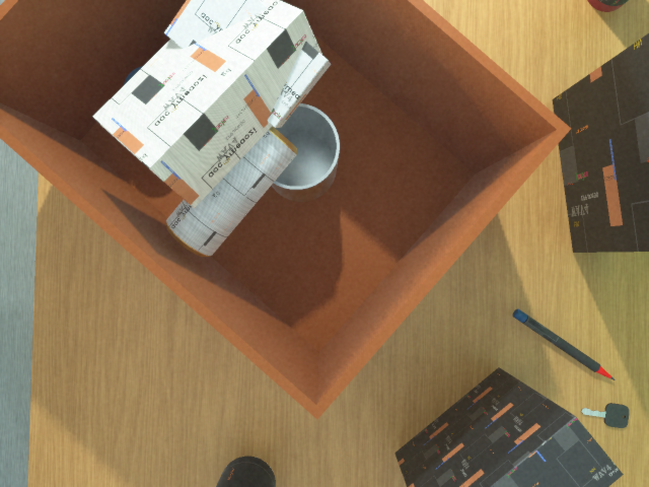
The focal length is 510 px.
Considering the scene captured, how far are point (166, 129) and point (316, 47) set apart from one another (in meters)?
0.143

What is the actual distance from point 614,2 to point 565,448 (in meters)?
0.506

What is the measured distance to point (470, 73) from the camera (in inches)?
16.77

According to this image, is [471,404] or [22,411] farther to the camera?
[22,411]

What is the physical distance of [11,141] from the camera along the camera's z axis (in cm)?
39.9

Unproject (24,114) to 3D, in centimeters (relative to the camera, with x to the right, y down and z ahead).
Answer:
(-29.4, -12.7, 50.3)

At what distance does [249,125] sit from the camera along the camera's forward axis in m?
0.425

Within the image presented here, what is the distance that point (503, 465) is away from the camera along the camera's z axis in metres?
0.437

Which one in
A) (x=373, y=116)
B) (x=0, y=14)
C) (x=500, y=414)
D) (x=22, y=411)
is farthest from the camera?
(x=22, y=411)

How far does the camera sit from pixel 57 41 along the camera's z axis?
46.8 centimetres

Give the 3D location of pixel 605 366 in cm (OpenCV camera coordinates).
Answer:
(33.7, 14.8, 61.4)

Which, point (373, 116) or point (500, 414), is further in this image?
point (373, 116)

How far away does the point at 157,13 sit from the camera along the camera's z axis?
0.562 metres

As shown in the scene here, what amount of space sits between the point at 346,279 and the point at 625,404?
14.39 inches

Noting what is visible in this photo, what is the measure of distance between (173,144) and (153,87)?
7.0 centimetres

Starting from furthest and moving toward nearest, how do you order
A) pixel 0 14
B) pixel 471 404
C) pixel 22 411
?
pixel 22 411, pixel 471 404, pixel 0 14

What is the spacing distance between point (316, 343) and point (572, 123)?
38.8cm

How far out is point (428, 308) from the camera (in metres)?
0.615

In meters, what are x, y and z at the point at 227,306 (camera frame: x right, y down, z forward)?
(-0.086, 0.056, 0.452)

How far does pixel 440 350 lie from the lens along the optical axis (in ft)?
2.015

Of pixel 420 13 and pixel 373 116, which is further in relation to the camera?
pixel 373 116

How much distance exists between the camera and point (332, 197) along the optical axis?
24.24 inches

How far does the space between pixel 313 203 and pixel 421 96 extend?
0.174 meters
